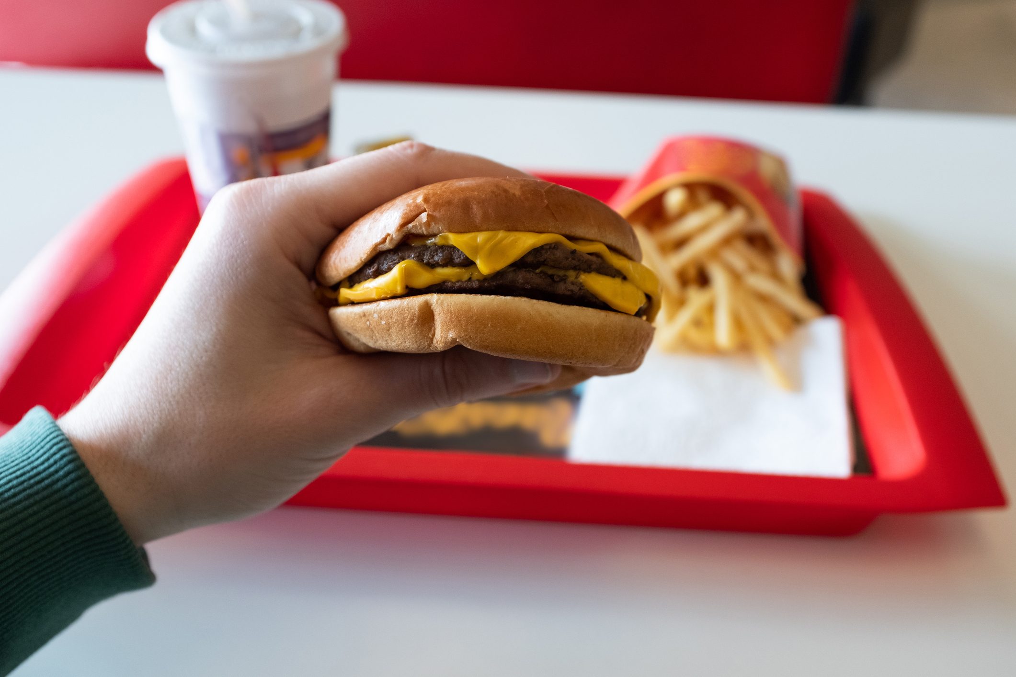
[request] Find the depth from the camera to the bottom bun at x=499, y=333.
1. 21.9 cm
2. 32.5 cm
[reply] 2
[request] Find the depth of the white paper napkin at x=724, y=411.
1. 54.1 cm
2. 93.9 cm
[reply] 1
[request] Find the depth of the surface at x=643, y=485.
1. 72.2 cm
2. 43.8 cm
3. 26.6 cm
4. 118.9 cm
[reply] 2
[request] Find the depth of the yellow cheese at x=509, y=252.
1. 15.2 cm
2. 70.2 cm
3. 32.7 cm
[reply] 3
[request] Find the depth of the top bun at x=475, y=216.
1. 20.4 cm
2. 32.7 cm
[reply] 2
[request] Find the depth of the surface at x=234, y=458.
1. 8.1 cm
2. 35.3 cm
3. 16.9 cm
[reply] 2
